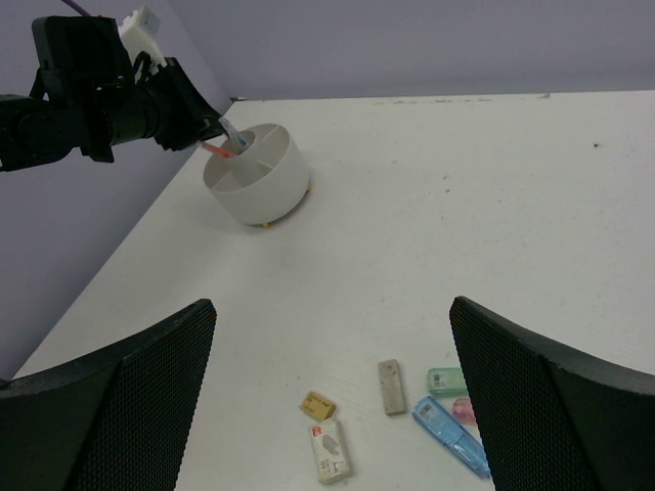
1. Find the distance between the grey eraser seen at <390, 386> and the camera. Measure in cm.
41.0
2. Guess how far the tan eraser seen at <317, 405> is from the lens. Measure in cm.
42.3
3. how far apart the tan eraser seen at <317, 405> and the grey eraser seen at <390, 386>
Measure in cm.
8.0
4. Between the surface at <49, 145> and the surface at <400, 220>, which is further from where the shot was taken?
surface at <400, 220>
